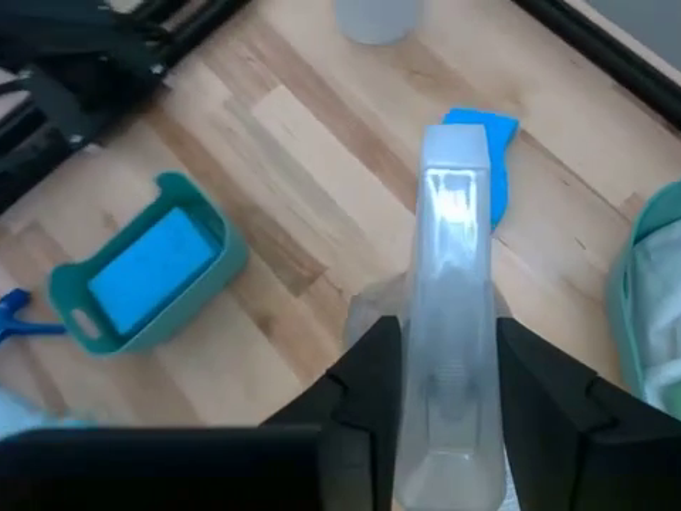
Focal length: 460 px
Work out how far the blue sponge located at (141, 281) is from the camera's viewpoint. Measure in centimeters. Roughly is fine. 40
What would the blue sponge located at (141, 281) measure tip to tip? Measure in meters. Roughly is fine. 0.11
